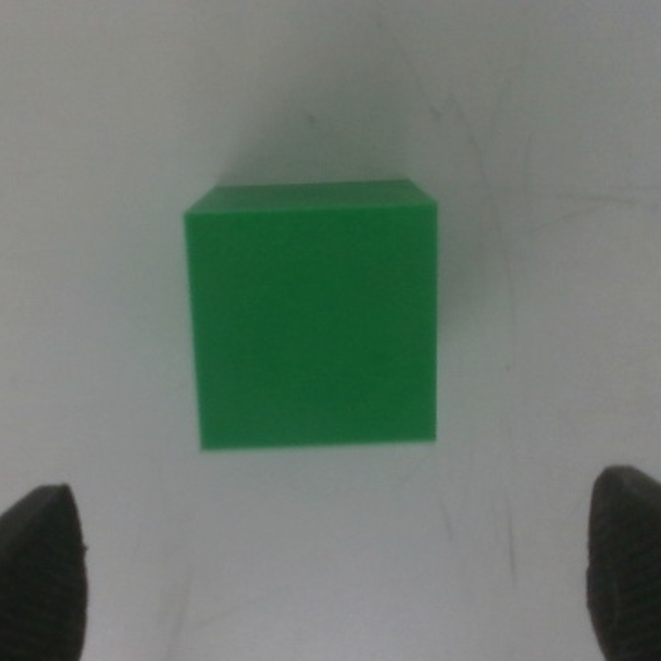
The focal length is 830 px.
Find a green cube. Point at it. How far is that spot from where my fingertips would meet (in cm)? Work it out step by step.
Where the fingertips would meet: at (350, 534), depth ~ 11.9 cm
Green cube: at (313, 254), depth ~ 15.7 cm
Ahead = object depth - fingertip depth = 15.7 - 11.9 = 3.8 cm
Right of the fingertips ~ -0.6 cm
Down from the fingertips ~ -4.4 cm
Total distance = sqrt(ahead**2 + right**2 + down**2) = sqrt(3.8**2 + (-0.6)**2 + (-4.4)**2) = 5.8 cm
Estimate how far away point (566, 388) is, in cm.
21.7
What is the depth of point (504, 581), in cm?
23.1
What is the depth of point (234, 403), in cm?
16.4
